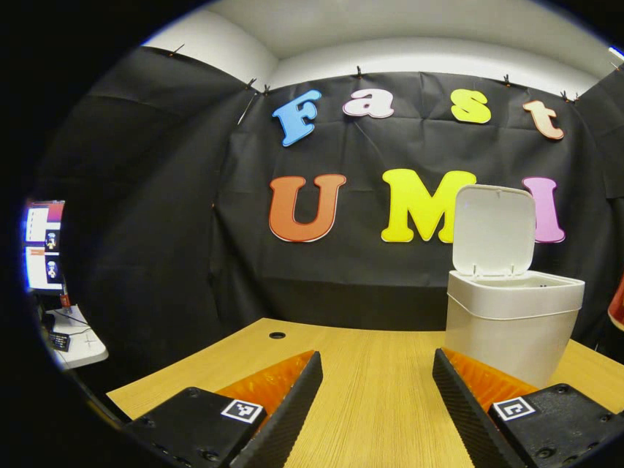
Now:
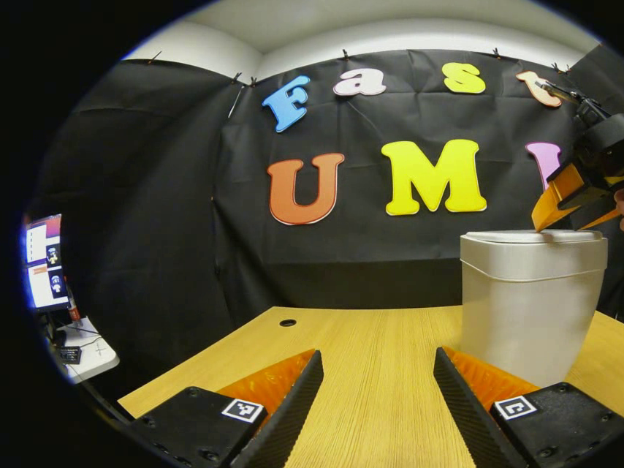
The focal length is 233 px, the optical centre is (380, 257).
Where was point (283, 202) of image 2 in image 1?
[283, 218]
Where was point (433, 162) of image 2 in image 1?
[431, 192]
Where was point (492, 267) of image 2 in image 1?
[474, 305]
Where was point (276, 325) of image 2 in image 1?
[265, 336]
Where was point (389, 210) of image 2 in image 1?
[384, 237]
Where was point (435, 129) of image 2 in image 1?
[436, 159]
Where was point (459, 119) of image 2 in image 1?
[461, 149]
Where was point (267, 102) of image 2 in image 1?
[277, 114]
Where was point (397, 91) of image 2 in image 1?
[405, 115]
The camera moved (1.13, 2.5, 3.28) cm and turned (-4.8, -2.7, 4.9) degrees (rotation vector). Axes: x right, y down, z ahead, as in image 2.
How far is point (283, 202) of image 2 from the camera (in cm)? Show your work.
In image 1: (283, 218)
Lens distortion: too large to triangulate
Depth by eye ≈ 84.3 cm
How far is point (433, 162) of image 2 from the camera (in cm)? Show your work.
In image 1: (431, 192)
Lens distortion: too large to triangulate
Depth by eye ≈ 80.2 cm
